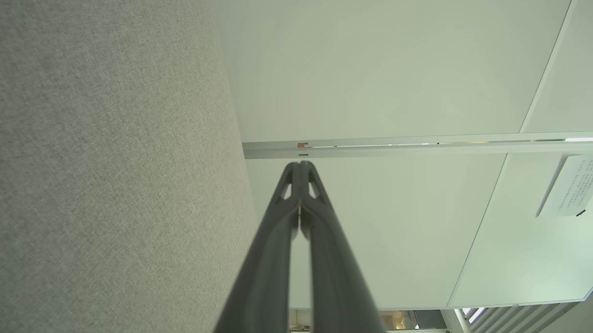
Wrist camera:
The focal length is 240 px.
What distance is the point at column 537, row 300 from the camera at? Answer in a sentence.
The camera is 119.3 cm from the point at column 537, row 300.
What's the depth of the point at column 190, row 110 in this frame? Tell me briefly.
27.3 cm or so.
How far from the camera would you say the point at column 313, row 121 is? Answer in a sentence.
It's about 79.6 cm away.
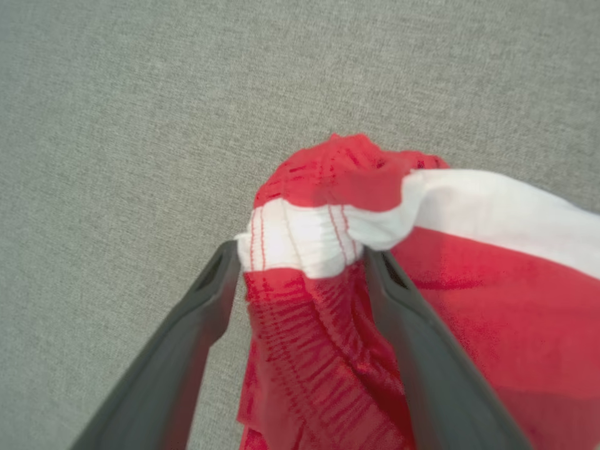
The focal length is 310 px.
What distance is the point at column 66, row 132 from the camera at? Answer in a sentence.
The camera is 18.0 cm from the point at column 66, row 132.
What's the depth of the point at column 127, row 222 in this frame? Tell me briefly.
16.9 cm or so.
How far from the camera would you say the point at column 102, row 103 is? Answer in a sentence.
It's about 17.6 cm away.
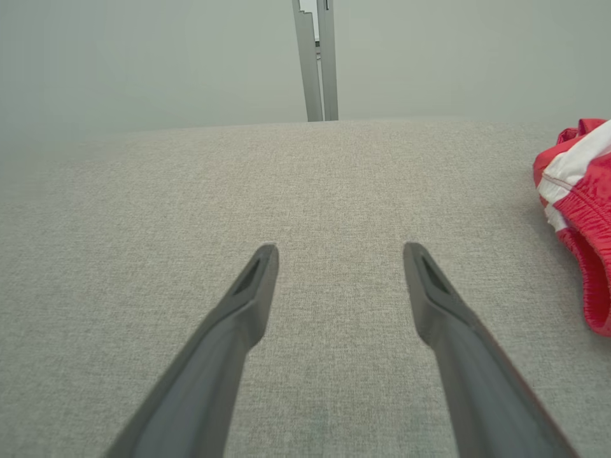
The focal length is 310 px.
What distance is the point at column 349, row 337 from the camera at? Answer in a sentence.
The camera is 18.4 cm from the point at column 349, row 337.
What's the depth of the point at column 275, row 429 in this frame? Tell me briefly.
15.9 cm or so.
How far from the camera would you say the point at column 92, row 236 is? Answer in a sentence.
It's about 28.0 cm away.
